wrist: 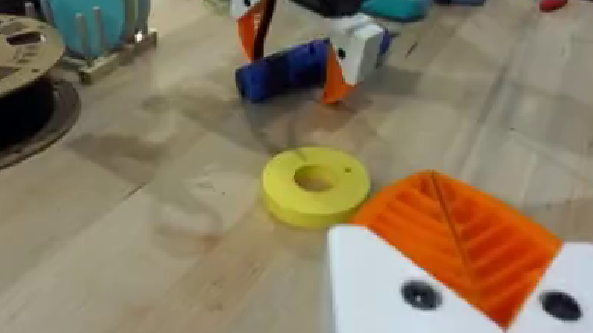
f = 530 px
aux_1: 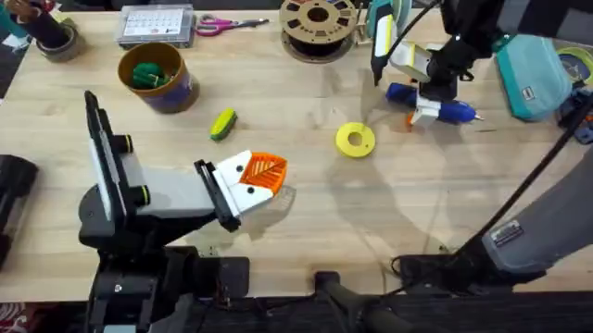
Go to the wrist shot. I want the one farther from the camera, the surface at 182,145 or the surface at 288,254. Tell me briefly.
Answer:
Probably the surface at 182,145.
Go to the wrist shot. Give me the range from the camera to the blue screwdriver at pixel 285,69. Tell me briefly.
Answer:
About 559 millimeters from the camera.
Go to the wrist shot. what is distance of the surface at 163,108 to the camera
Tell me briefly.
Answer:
Depth: 546 millimeters.
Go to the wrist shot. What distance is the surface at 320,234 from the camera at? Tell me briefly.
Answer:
Somewhere near 405 millimeters.
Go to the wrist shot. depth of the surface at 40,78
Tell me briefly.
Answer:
457 millimeters, roughly.
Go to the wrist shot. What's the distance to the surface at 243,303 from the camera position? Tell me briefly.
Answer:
Looks like 352 millimeters.
